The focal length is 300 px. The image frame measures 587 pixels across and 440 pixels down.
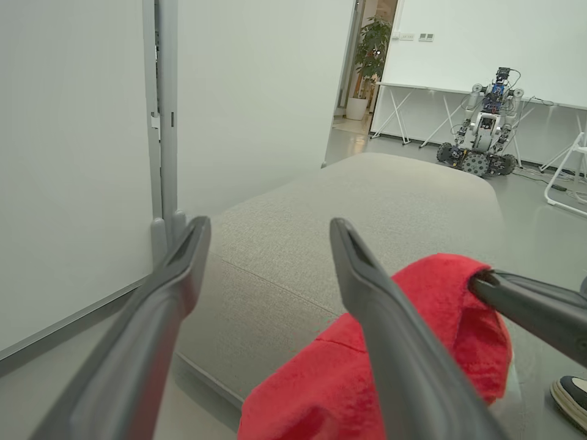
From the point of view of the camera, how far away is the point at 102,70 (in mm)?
508

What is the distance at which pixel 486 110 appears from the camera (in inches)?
106.17

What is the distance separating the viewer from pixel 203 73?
71.5 centimetres

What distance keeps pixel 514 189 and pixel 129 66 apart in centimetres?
284.1

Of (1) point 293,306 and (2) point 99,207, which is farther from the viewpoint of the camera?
(2) point 99,207

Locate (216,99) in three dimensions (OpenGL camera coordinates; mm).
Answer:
(-207, 331, -784)

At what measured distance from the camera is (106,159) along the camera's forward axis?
0.571 metres

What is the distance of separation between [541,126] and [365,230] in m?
3.394

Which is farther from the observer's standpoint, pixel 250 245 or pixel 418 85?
pixel 418 85

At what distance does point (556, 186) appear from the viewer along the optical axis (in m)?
2.642

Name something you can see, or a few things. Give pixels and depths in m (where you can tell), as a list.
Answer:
- potted plant [372, 51]
- black-and-white shoe [582, 398]: 0.659 m

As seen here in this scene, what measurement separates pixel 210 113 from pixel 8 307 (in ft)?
2.035

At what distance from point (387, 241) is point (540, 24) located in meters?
3.508

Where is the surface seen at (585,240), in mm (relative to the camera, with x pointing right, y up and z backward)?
(1603, -113, -1732)

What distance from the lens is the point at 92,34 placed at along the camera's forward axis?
469 mm

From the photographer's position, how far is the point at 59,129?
47.4cm

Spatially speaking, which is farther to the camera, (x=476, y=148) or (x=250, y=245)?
(x=476, y=148)

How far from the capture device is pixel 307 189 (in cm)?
70.8
